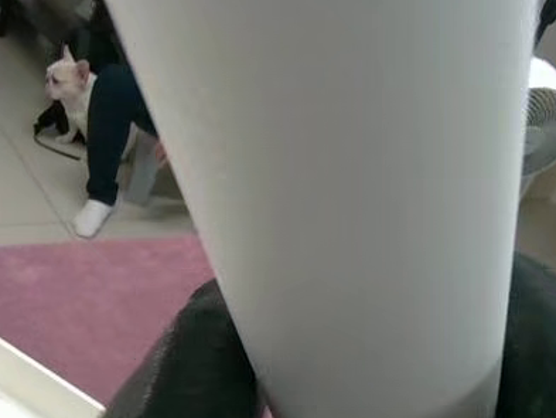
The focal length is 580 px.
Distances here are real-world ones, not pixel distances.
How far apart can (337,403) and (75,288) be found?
0.40m

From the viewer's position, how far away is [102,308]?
42.1 cm

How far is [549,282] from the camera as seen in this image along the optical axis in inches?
2.84

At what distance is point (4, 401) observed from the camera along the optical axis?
31.0cm

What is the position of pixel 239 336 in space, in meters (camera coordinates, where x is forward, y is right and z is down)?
(0.071, -0.005, 0.016)

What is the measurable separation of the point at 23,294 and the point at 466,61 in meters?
0.41

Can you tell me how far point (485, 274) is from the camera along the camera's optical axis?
6.0 centimetres

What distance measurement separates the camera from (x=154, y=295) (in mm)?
453

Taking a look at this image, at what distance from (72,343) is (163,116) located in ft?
1.18

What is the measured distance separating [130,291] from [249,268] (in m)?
0.41

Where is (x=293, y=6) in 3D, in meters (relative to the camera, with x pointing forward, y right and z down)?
(0.050, 0.001, -0.017)

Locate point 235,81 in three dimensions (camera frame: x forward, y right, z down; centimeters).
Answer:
(5.3, -0.4, -1.1)

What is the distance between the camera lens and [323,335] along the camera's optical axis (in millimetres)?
61

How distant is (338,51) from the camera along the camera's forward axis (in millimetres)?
51

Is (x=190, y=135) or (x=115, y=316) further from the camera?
(x=115, y=316)

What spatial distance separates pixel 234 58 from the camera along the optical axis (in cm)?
5.3

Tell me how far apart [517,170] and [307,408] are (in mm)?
38

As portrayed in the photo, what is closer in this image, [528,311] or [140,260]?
[528,311]

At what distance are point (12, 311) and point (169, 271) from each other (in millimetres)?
130

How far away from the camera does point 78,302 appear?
1.371ft

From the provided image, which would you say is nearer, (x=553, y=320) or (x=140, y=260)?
(x=553, y=320)
